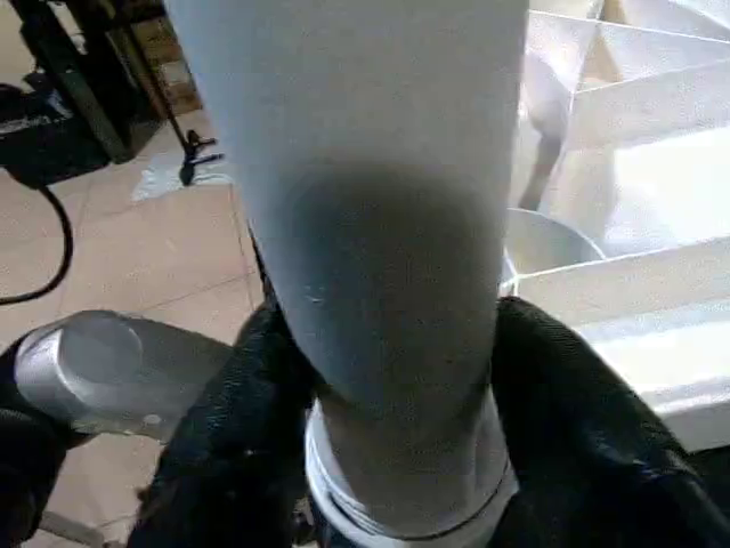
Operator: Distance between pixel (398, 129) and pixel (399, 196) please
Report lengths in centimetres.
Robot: 0.9 cm
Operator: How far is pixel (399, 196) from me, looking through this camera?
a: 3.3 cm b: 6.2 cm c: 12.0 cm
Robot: b: 6.2 cm
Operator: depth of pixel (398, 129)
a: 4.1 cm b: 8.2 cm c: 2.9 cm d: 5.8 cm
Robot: d: 5.8 cm
